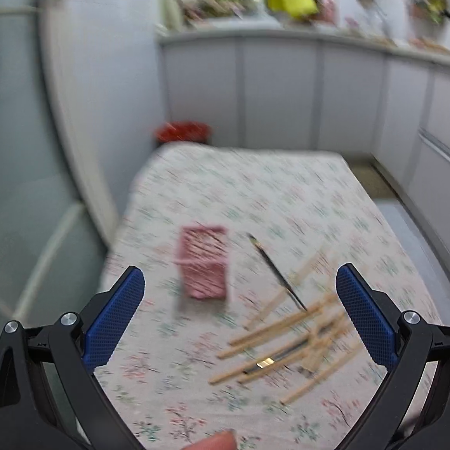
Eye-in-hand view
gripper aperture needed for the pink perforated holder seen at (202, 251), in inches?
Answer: 3
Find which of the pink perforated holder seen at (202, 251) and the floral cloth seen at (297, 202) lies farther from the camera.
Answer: floral cloth
